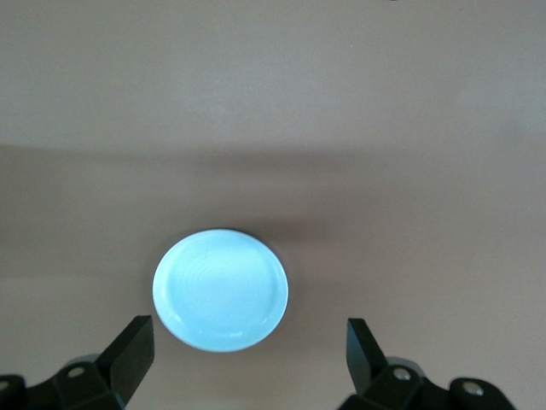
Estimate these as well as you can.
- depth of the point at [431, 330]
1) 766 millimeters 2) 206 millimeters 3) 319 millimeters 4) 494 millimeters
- 4
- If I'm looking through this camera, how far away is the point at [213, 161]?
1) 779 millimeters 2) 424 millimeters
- 2
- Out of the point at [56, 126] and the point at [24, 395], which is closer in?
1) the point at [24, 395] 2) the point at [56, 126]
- 1
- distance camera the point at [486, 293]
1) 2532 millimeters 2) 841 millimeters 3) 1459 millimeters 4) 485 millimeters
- 4
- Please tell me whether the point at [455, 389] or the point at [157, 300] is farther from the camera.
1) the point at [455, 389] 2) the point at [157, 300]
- 2
